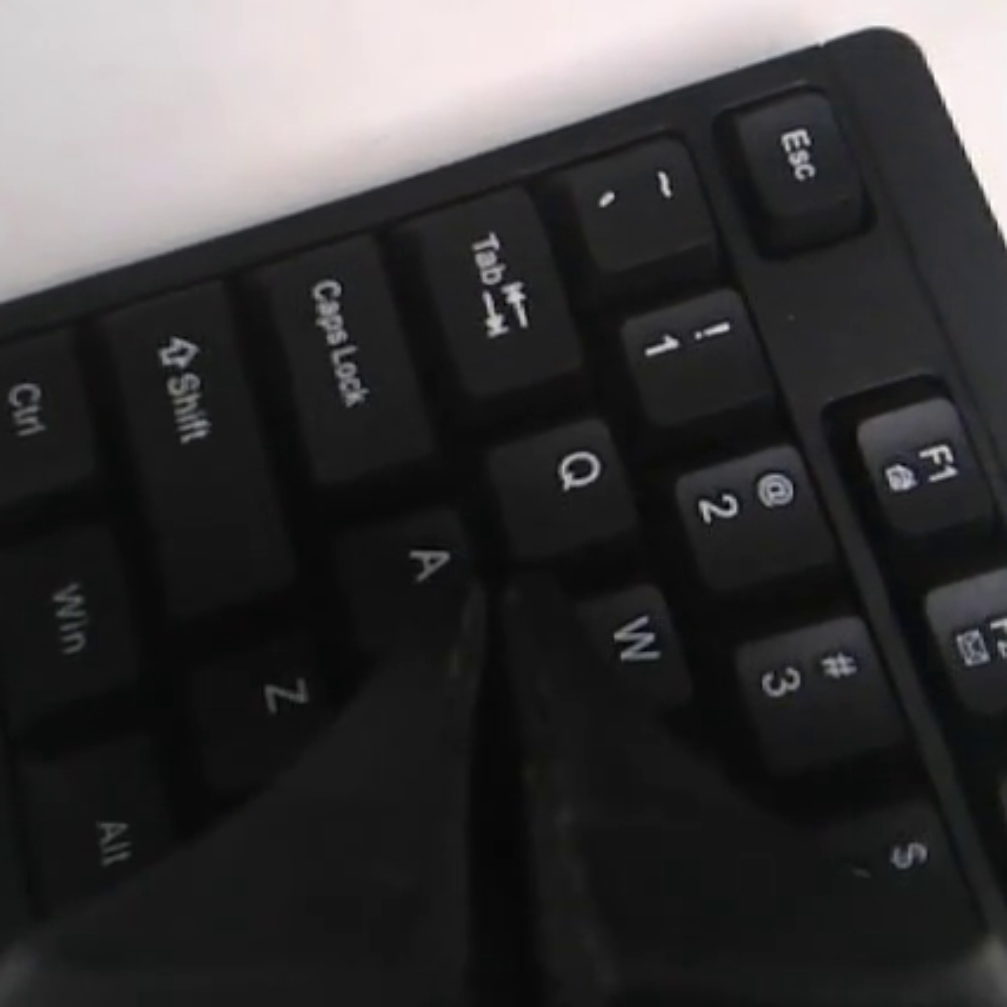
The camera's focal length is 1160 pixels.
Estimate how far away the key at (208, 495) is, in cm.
13.8
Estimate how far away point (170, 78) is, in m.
0.17
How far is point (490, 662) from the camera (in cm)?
10.1
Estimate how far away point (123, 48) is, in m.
0.17
